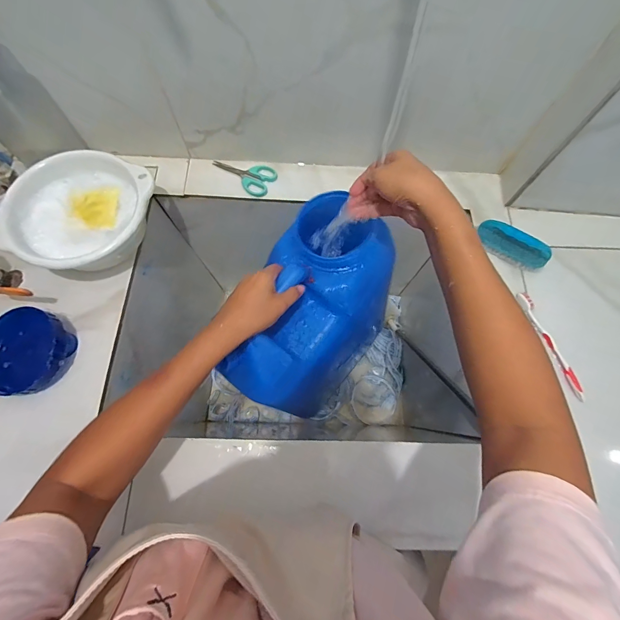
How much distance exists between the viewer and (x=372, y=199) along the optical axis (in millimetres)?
388

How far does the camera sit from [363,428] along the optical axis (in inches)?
34.46

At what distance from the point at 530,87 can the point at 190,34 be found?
1.599 ft

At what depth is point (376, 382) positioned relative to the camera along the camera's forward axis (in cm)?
87.7

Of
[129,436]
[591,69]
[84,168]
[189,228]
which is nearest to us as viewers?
[129,436]

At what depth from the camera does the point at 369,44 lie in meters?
0.438

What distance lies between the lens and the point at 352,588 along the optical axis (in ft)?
0.761

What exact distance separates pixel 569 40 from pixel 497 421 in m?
0.508

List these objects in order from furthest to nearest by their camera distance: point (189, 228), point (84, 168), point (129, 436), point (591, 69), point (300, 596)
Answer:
point (189, 228)
point (84, 168)
point (591, 69)
point (129, 436)
point (300, 596)

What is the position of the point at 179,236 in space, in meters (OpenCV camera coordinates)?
(-0.288, -0.162, 0.726)

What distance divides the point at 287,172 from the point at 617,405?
2.962ft

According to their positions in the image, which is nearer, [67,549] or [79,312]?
[67,549]

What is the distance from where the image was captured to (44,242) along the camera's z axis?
0.505 metres

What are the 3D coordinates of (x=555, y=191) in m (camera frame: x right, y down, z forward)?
(0.414, -0.200, 0.547)

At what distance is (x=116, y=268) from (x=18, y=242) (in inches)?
4.91

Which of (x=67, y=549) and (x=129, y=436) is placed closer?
(x=67, y=549)

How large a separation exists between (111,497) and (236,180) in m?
0.515

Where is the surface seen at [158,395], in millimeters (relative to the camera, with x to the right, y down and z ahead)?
(-154, 87, 338)

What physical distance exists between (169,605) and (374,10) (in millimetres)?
609

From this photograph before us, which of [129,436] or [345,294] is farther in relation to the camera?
[345,294]

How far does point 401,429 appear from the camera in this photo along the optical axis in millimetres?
859

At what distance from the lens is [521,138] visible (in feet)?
1.777

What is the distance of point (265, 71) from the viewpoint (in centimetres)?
47.5
